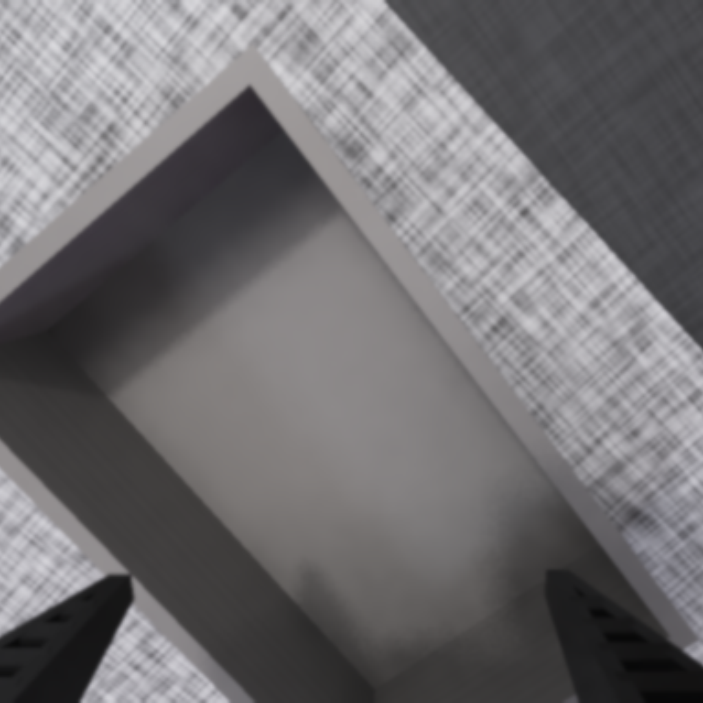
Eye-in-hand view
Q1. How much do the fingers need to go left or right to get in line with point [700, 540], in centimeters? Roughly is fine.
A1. right: 11 centimeters

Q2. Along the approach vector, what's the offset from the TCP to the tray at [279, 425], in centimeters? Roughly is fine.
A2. 7 centimeters

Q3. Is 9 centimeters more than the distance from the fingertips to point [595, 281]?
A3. no

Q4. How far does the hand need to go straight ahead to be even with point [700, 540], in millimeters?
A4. 70 millimeters

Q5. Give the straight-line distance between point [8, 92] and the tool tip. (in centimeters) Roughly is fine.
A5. 16 centimeters

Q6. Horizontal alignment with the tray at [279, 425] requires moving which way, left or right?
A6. left

